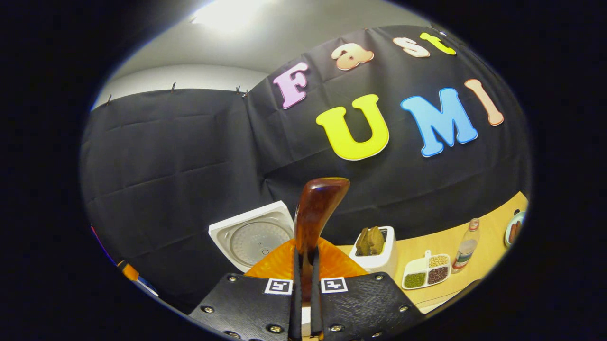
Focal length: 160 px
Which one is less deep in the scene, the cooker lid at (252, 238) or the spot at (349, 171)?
the cooker lid at (252, 238)
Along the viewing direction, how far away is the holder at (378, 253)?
about 33 cm
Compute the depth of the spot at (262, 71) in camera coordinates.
about 203 cm
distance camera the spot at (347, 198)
about 75 cm
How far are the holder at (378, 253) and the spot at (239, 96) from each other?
about 144 cm
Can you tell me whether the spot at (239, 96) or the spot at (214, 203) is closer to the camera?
the spot at (214, 203)
